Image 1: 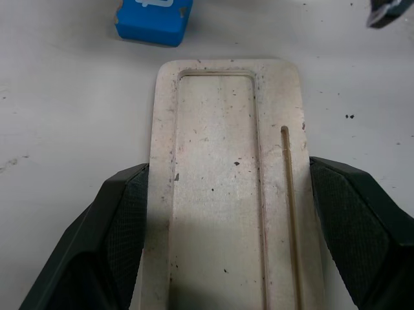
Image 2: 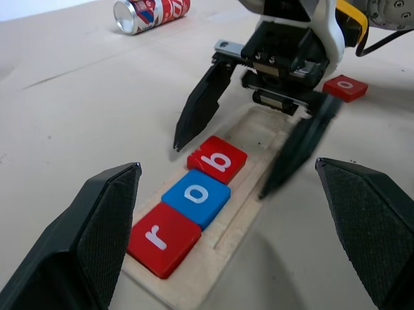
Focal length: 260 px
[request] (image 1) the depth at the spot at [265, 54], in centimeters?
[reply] 11.2
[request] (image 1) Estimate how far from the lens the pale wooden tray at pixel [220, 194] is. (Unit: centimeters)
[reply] 9.5
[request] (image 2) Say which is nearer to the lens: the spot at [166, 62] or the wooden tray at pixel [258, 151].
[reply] wooden tray at pixel [258, 151]
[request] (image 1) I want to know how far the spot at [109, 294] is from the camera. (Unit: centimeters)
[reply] 6.3
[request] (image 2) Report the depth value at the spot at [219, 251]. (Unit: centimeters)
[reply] 13.0
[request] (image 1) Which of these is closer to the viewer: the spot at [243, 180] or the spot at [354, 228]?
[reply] spot at [354, 228]
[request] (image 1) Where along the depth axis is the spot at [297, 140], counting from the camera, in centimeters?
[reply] 9.8
